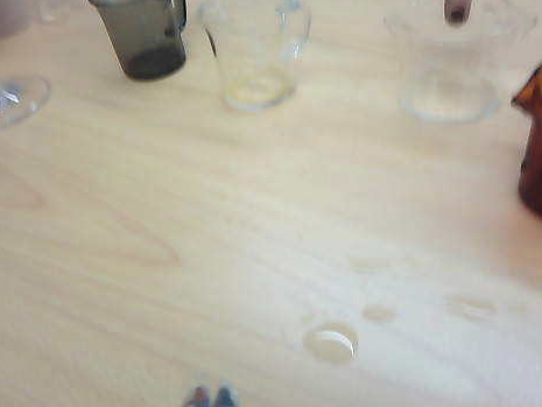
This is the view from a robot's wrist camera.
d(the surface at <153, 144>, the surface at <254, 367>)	17.3 centimeters.
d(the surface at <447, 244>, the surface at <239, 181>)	11.4 centimeters.
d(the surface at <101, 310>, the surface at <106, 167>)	10.9 centimeters.
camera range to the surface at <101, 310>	24.3 centimeters.
